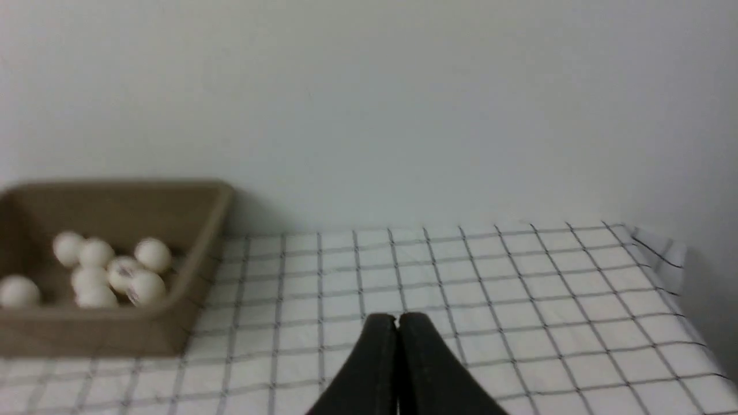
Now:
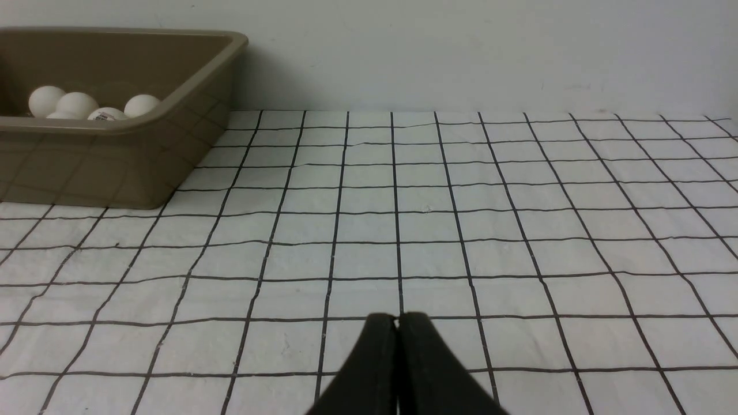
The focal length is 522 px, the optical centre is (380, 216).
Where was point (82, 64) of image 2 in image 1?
[97, 220]
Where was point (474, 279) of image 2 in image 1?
hidden
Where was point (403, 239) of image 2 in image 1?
hidden
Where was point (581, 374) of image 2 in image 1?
out of view
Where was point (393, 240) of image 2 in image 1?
hidden
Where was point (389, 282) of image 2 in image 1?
out of view
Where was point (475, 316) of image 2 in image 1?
out of view
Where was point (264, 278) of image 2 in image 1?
out of view
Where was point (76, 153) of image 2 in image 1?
[115, 328]
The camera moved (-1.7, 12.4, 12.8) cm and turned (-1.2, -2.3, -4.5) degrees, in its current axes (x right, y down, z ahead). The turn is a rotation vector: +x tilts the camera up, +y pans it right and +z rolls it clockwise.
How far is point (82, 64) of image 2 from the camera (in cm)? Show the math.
Match in image 1: (97, 220)
Lens distortion: small
With the camera's turn undone = (97, 220) rotated by (1.2, 2.3, 4.5) degrees = (124, 188)
Shift in y = 188 - 64 = 124 px
Pixels from centre = 188 - 216 = -28 px
Depth = (focal length * move down - pixels from centre * move ahead) / shift = (522 * 12.4 - (-28) * 12.8) / 124 = (6472.8 - (-358.4)) / 124 = 6831.2 / 124 = 55.1 cm
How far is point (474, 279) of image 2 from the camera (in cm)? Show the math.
Match in image 1: hidden, so can't triangulate
Depth by eye ≈ 35.4 cm
